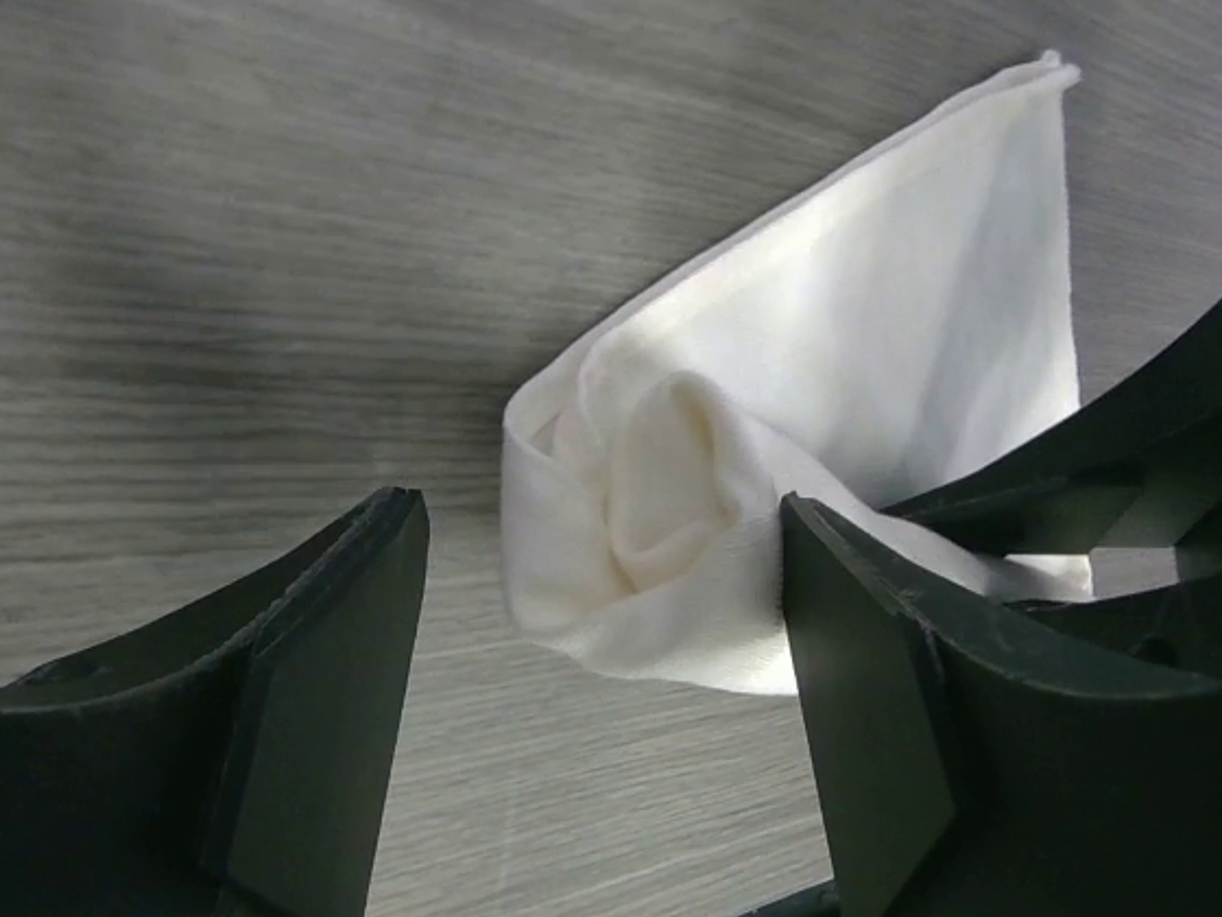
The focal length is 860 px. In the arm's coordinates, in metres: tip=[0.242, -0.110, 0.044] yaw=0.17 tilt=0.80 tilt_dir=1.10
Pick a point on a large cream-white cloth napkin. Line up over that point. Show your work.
Large cream-white cloth napkin: at (871, 341)
Spot straight below the gripper: (538, 472)
Gap right in the image ≈ 0.097 m
Gap up in the image ≈ 0.016 m
Image right, in the arm's axes = (cos(yaw), sin(yaw)) = (cos(0.17), sin(0.17)) = (0.986, 0.169)
Image up, in the arm's axes = (-sin(yaw), cos(yaw)) = (-0.169, 0.986)
Move = gap right × image right + gap up × image up = 0.097 × (0.986, 0.169) + 0.016 × (-0.169, 0.986) = (0.093, 0.032) m
Target = tip + move = (0.242, -0.110) + (0.093, 0.032) = (0.335, -0.078) m
Distance to move = √(0.093² + 0.032²) = 0.098 m
Lined up before moving (within 0.02 m)? 0.098 ≥ 0.02, so no
